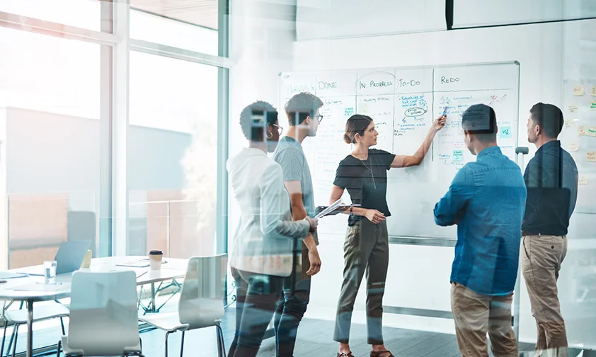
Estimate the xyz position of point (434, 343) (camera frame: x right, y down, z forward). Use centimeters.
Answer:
(80, 97, 342)

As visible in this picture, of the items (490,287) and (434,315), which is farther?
(434,315)

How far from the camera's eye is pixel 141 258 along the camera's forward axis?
326 cm

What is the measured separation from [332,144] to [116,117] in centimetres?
123

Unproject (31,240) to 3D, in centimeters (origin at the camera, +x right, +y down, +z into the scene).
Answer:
(-139, 32, 304)

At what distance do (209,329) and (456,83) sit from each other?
1984mm

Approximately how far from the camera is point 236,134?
11.3 ft

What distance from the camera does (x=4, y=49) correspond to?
2947 millimetres

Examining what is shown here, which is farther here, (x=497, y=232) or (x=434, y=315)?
(x=434, y=315)

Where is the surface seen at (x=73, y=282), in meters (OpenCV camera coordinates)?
(-1.00, 0.47, 2.60)

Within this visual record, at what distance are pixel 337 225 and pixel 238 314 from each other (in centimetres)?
77

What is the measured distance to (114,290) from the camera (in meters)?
2.47

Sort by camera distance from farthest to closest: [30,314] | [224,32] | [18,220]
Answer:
[224,32]
[18,220]
[30,314]

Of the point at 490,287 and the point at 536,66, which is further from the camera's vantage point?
the point at 536,66

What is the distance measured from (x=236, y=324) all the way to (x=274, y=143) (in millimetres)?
1011

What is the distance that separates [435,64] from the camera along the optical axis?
11.5 feet

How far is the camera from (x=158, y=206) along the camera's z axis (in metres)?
3.42

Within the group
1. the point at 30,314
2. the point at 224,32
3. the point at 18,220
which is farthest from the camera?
the point at 224,32

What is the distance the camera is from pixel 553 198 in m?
3.35

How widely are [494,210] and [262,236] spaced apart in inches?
47.0

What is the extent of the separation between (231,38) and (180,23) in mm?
318

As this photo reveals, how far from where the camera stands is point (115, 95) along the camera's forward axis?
3230mm

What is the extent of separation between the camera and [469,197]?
2.70 metres
